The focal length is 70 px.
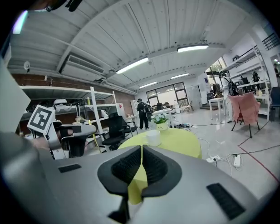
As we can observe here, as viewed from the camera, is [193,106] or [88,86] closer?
[88,86]

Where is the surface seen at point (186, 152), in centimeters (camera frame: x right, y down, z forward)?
(25.6, 22.8, 30.1)

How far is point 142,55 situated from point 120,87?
7.309ft

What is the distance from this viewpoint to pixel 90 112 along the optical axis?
7.328 ft

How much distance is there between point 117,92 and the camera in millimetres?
4255

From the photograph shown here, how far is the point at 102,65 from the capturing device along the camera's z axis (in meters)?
2.207

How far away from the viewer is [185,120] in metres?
3.126

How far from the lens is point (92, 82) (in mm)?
2472

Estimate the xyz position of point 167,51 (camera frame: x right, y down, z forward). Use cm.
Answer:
(100.7, -226.3, 192.8)

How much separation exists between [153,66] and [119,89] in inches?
92.84

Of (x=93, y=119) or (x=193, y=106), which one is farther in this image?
(x=193, y=106)

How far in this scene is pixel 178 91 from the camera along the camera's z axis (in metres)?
4.875

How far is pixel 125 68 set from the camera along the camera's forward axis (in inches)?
89.10

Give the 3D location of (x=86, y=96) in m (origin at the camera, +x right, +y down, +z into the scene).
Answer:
(-1.905, -0.546, 2.049)

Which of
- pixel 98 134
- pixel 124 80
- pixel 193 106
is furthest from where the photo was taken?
pixel 193 106

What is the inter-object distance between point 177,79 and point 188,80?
37.35 inches

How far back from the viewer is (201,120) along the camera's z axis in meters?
2.313

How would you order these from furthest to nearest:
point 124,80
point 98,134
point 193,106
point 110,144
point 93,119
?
point 193,106 > point 124,80 > point 93,119 > point 98,134 > point 110,144

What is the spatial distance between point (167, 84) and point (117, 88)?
12.341ft

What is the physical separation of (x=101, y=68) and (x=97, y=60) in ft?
1.005

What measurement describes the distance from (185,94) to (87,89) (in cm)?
619.0

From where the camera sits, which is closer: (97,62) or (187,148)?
(187,148)

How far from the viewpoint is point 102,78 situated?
261.2 centimetres
